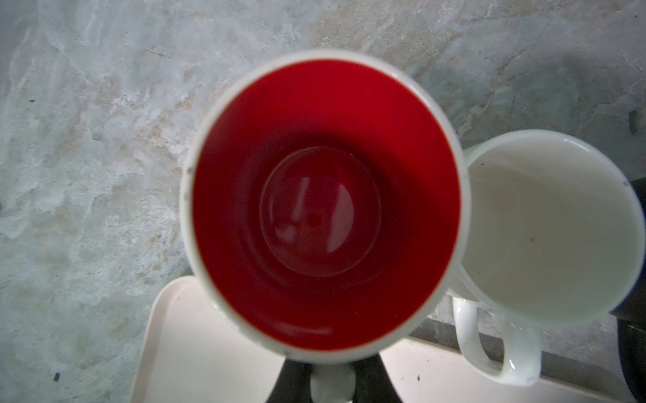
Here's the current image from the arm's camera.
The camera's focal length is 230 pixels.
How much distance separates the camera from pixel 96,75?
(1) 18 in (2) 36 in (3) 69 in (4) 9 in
4
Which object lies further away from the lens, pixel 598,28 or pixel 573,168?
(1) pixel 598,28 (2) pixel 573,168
1
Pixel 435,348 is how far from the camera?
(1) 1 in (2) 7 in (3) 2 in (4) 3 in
2
